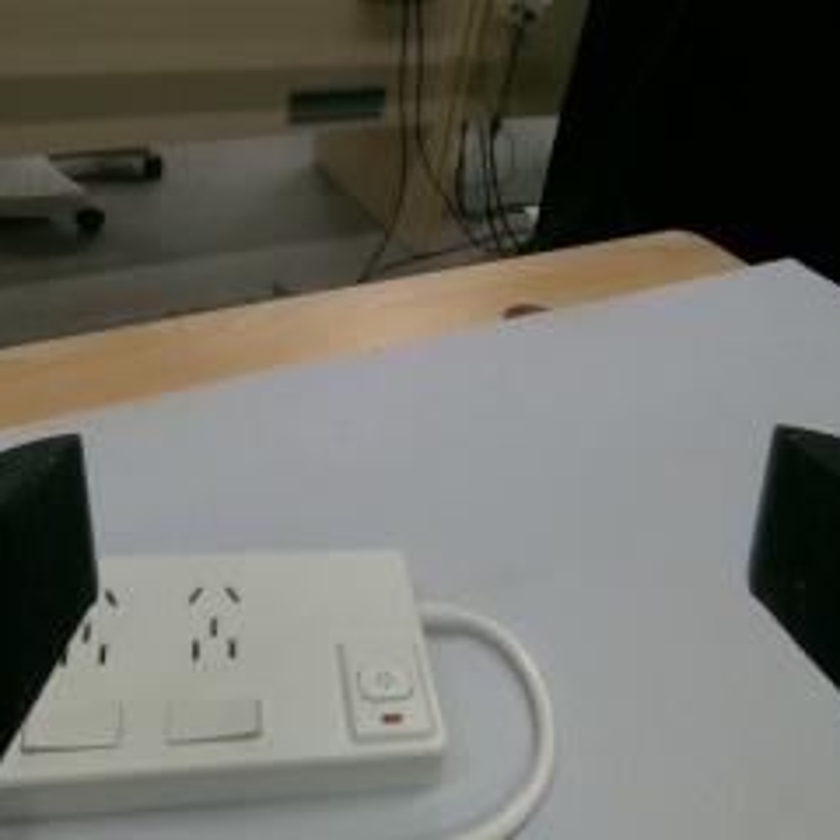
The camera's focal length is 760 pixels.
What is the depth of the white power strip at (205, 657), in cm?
27.1
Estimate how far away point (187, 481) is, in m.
0.36
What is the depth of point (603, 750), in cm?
28.0
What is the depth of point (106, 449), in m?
0.37
